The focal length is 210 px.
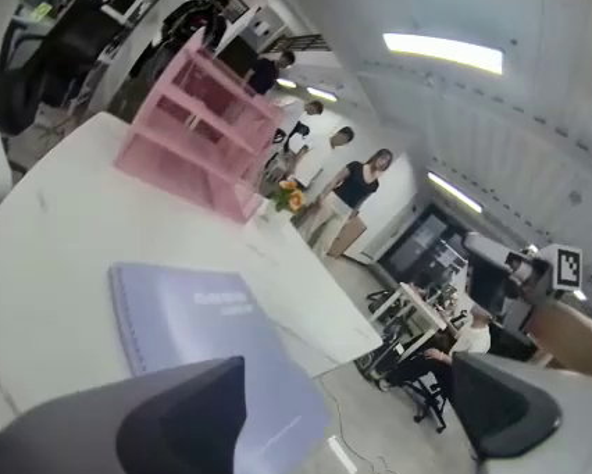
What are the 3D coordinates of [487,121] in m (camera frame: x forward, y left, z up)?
(1.665, -2.117, 1.461)

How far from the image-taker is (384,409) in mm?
1224

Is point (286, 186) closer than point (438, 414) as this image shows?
Yes

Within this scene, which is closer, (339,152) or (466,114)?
(466,114)

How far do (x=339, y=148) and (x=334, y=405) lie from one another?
4.299 meters

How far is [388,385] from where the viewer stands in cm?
143.3

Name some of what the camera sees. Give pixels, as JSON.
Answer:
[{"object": "organizer", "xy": [198, 134]}, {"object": "notebook", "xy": [195, 321]}]

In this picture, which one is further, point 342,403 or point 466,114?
point 466,114

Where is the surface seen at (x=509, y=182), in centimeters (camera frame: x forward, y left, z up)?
(199.2, -294.7, 89.0)

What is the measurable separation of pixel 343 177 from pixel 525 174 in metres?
2.360

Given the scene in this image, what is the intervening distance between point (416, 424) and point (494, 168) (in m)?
3.413

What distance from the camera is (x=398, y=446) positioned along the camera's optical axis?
0.928 meters

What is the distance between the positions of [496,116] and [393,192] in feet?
8.426

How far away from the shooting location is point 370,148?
145.96 inches

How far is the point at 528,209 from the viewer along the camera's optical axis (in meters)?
1.897

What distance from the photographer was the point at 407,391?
1576mm

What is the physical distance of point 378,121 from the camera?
3.672 meters

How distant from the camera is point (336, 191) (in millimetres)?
2091
